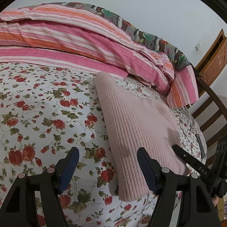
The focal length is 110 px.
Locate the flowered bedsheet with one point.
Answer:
(31, 108)

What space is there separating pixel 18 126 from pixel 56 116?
0.073 metres

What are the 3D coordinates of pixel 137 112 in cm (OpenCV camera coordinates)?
(4.6, -0.2, 20.6)

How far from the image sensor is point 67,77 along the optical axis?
10.92 inches

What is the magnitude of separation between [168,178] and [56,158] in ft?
0.428

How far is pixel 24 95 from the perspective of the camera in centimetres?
16.1

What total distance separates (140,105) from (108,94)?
0.082 m

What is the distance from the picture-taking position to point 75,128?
0.171m

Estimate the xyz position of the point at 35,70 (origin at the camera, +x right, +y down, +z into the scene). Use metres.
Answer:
(-0.218, -0.127, 0.228)

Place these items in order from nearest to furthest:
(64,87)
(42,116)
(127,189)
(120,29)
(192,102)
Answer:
1. (127,189)
2. (42,116)
3. (64,87)
4. (120,29)
5. (192,102)

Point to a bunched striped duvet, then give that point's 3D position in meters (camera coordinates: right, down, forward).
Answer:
(61, 40), at (-0.182, -0.269, 0.288)

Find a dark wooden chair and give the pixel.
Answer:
[222,108]

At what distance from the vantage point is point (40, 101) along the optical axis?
0.174 meters

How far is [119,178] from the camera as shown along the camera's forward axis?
0.416 feet

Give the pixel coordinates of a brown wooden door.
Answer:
[214, 57]

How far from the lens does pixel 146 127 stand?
7.21 inches

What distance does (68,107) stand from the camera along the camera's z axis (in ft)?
0.655

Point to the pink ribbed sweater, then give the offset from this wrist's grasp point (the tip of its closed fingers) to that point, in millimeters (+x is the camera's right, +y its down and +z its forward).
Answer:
(132, 125), offset (37, -25, 41)

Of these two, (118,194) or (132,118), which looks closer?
(118,194)

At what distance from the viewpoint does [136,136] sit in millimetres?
157

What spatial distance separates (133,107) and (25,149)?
7.91 inches

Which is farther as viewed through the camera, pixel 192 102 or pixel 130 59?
pixel 192 102
